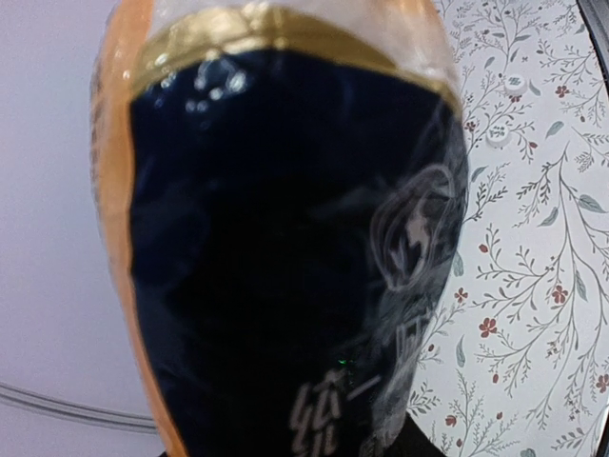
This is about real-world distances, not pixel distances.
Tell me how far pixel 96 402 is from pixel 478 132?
83.2cm

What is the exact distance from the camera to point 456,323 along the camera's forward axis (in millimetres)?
293

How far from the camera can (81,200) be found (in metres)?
0.53

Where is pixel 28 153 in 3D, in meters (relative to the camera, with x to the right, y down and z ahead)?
(-0.522, -0.135, 0.456)

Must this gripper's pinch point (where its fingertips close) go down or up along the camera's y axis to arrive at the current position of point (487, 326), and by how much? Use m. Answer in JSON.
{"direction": "down", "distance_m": 0.046}

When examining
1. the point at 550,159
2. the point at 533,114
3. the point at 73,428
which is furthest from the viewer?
the point at 73,428

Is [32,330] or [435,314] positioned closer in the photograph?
[435,314]

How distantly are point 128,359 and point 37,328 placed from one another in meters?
0.20

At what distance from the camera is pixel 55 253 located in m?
0.50

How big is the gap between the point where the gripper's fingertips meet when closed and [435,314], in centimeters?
26.5

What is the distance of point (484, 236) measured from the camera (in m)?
0.30

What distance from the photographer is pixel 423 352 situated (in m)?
0.30

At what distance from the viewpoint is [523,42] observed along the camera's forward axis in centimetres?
33.0

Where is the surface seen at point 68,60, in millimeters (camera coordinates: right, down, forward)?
(-482, -340, 493)

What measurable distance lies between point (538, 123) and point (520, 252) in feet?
0.51

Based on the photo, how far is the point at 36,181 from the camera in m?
0.47

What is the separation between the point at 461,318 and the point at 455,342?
25 mm

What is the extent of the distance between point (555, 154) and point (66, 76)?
81.6 cm

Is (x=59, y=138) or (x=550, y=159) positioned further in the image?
(x=59, y=138)

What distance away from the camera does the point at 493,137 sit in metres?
0.33

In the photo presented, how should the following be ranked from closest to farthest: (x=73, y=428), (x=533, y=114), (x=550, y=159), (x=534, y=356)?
1. (x=534, y=356)
2. (x=550, y=159)
3. (x=533, y=114)
4. (x=73, y=428)

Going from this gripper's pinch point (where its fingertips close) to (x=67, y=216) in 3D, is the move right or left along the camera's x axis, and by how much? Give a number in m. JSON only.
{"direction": "left", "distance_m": 0.453}

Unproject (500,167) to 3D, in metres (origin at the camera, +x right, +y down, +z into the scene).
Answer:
(0.223, -0.065, 0.315)

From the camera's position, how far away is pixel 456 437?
24.0 centimetres

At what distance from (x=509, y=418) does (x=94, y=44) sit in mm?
899

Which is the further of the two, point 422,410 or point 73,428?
point 73,428

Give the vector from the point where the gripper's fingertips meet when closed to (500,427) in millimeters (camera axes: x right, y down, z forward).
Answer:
(180, 131, 121)
